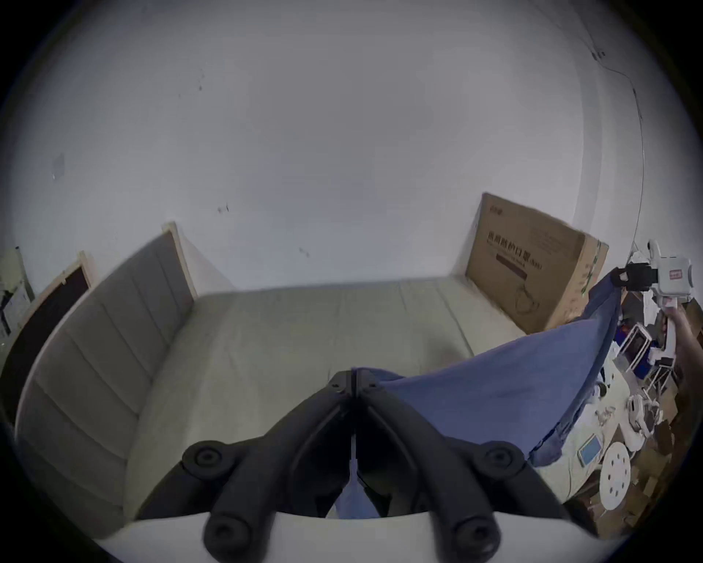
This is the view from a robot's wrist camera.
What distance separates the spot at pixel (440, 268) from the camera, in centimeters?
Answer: Maybe 107 cm.
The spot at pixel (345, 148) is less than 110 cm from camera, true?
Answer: yes
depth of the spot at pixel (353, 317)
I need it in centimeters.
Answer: 79 cm or so.
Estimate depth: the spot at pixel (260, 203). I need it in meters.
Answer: Estimated at 0.74 m.
